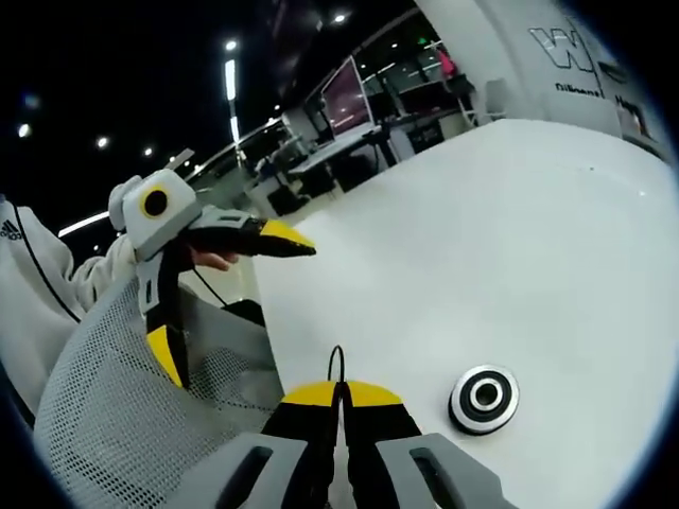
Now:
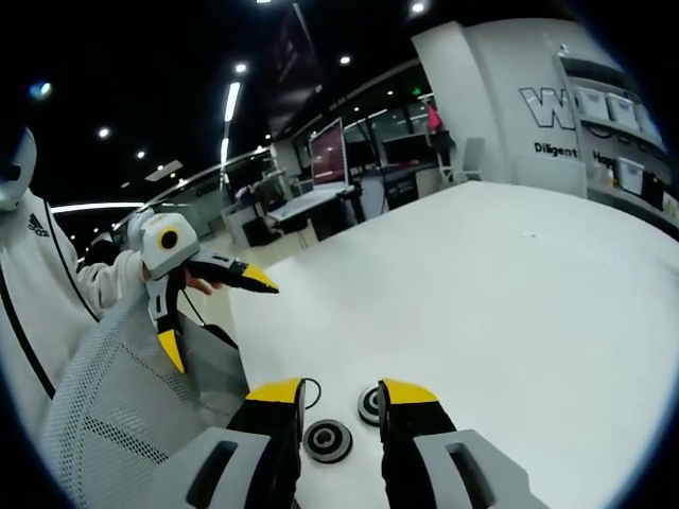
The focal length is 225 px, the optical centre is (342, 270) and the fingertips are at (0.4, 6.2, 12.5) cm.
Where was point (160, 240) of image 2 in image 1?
[144, 205]
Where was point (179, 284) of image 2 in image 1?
[183, 264]
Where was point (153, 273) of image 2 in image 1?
[141, 252]
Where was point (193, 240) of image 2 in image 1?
[190, 200]
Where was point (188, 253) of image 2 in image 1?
[185, 220]
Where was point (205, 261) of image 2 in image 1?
[209, 225]
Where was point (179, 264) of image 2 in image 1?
[176, 236]
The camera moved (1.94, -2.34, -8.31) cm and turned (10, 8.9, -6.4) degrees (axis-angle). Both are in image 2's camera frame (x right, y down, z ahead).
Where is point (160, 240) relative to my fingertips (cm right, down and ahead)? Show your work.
Same point in image 1: (144, 205)
Lens distortion: too large to triangulate
Depth: about 19.1 cm
Right of the camera: about -20.6 cm
Down from the camera: about -3.4 cm
Offset = (right, down, depth) - fingertips = (-20.6, -3.4, 19.1) - (0.4, 6.2, 12.5) = (-21.0, -9.6, 6.6) cm
Is that point where the fingertips would close? no
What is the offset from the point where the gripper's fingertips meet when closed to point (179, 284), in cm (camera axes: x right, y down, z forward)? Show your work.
Same point in image 1: (183, 264)
Lens distortion: noticeable, but triangulation still works here
With the camera's turn undone = (183, 264) rotated by (-10, -8.9, 6.4) degrees = (123, 283)
Disparity in x = 123 - 179 = -56 px
Pixels from centre = 123 - 342 = -219 px
Depth = (focal length * move right - pixels from centre * move ahead) / disparity = (225 * 1.94 - (-219) * (-8.31)) / (-56) = (436.5 - 1819.89) / (-56) = -1383.39 / (-56) = 24.7 cm
Right of the camera: about -22.1 cm
Down from the camera: about 1.9 cm
Offset = (right, down, depth) - fingertips = (-22.1, 1.9, 24.7) - (0.4, 6.2, 12.5) = (-22.5, -4.3, 12.2) cm
Is that point where the fingertips would close? no
